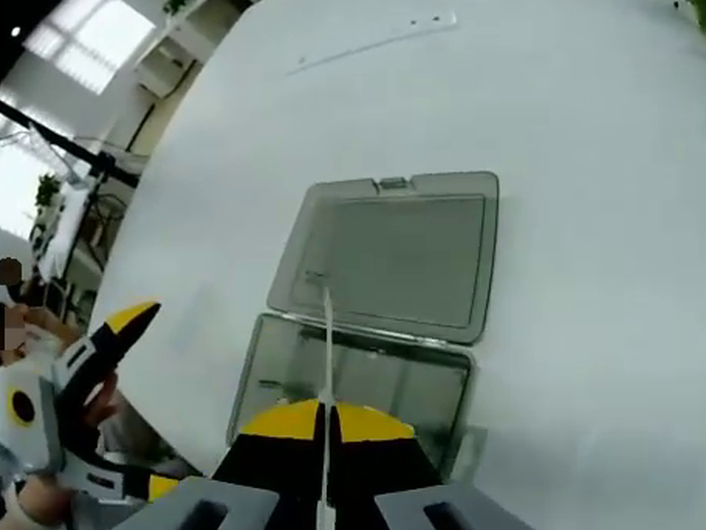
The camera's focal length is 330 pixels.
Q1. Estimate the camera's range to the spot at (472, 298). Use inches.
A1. 7.3 inches

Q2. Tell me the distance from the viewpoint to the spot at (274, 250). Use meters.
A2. 0.329 meters

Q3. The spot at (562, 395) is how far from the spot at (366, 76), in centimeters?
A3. 38.8 centimeters

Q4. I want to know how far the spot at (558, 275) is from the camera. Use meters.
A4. 0.190 meters

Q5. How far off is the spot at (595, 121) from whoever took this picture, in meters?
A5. 0.200 meters

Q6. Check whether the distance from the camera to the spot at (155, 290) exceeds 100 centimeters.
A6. no

